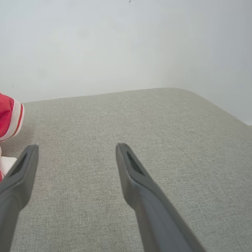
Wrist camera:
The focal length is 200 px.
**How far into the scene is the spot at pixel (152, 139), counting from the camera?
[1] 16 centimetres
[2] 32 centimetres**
2

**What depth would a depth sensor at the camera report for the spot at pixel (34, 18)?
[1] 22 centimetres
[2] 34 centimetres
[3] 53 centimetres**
3

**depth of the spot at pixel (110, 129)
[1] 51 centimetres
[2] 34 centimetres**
2

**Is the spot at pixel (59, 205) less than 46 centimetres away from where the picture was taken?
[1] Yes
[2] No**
1

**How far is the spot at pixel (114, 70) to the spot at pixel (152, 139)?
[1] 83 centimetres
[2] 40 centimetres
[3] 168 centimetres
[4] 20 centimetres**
2

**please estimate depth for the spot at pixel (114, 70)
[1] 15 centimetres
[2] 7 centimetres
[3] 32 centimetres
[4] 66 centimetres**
4

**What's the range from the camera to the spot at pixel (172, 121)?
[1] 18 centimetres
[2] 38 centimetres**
2

